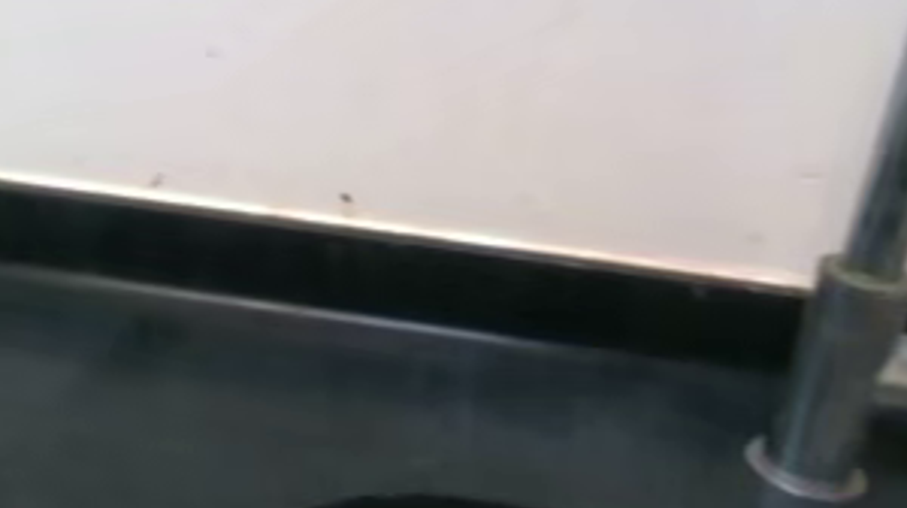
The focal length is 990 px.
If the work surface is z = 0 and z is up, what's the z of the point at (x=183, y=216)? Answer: Its height is 0.043 metres.
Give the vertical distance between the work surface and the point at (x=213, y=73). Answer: It's 0.112 metres up.
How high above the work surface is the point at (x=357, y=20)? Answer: It's 0.144 metres up.
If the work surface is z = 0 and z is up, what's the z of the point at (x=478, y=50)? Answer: Its height is 0.136 metres.
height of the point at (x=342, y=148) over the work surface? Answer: It's 0.082 metres up.
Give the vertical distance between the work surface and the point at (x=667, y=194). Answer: It's 0.079 metres up.
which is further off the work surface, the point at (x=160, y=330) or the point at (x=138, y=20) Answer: It's the point at (x=138, y=20).
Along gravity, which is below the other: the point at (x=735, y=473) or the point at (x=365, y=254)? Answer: The point at (x=735, y=473) is lower.
